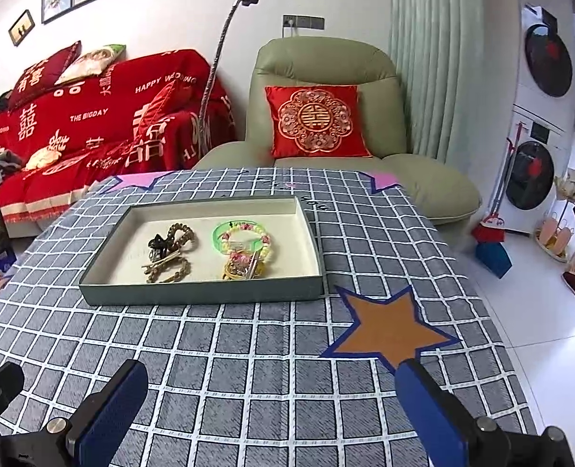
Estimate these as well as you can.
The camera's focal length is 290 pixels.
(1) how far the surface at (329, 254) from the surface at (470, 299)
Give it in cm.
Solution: 20.7
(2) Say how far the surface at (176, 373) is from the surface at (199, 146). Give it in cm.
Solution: 101.1
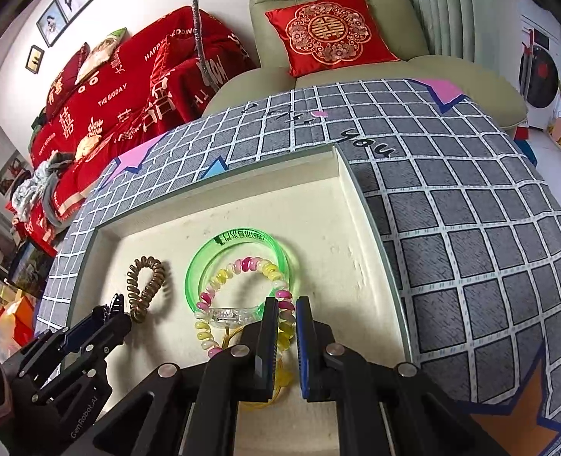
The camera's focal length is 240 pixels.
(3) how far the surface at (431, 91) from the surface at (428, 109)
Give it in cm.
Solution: 7.5
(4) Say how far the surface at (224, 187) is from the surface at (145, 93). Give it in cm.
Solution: 146.3
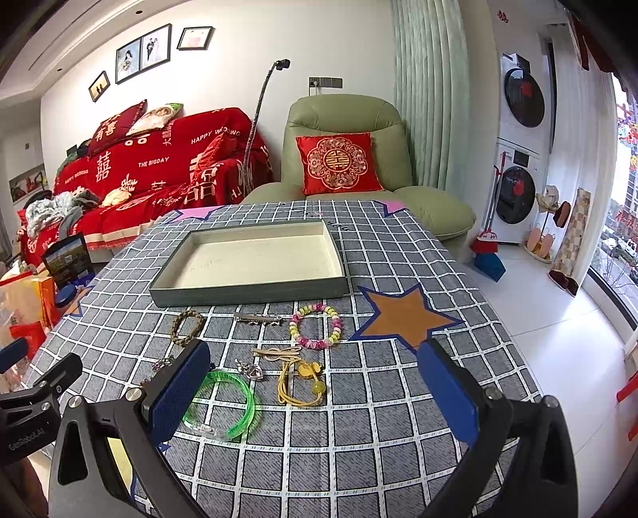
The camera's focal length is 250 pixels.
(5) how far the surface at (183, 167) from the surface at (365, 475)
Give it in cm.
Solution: 190.3
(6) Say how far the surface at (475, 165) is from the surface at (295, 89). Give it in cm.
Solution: 138.9
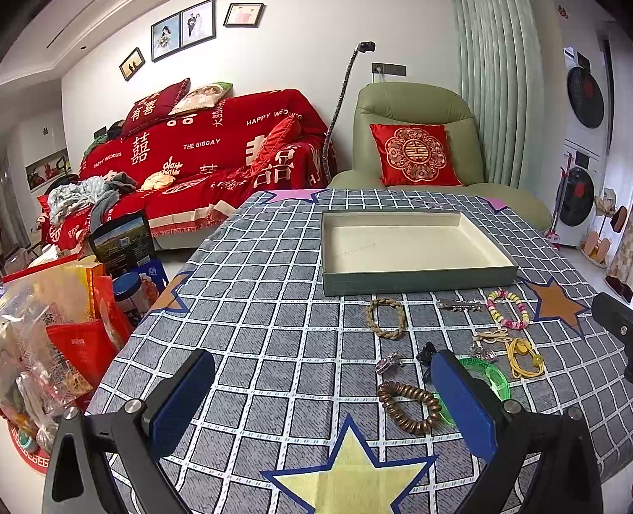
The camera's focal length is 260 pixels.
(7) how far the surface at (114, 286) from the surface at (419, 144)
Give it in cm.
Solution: 134.1
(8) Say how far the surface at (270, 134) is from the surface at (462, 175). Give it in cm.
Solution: 103.5
